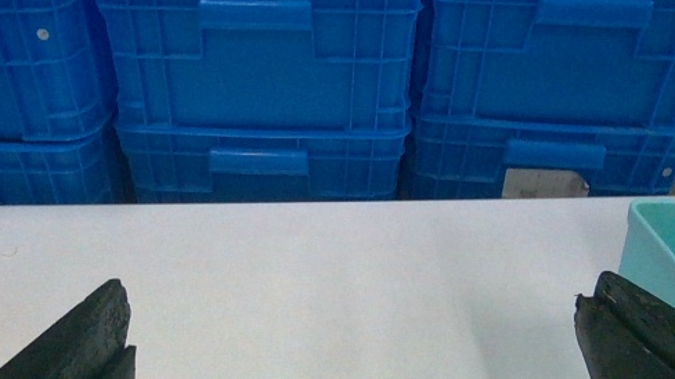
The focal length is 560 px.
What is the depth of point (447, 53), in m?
0.58
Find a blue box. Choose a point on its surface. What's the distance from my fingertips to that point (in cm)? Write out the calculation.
Where the fingertips would meet: pixel (361, 288), depth ≈ 10.0 cm
Blue box: pixel (298, 50), depth ≈ 53.5 cm
Ahead = object depth - fingertip depth = 53.5 - 10.0 = 43.5 cm
Right of the fingertips ≈ -2.3 cm
Down from the fingertips ≈ -12.9 cm
Distance = √(ahead² + right² + down²) = √(43.5² + (-2.3)² + (-12.9)²) = 45.4 cm
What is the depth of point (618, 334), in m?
0.09
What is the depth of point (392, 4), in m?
0.51
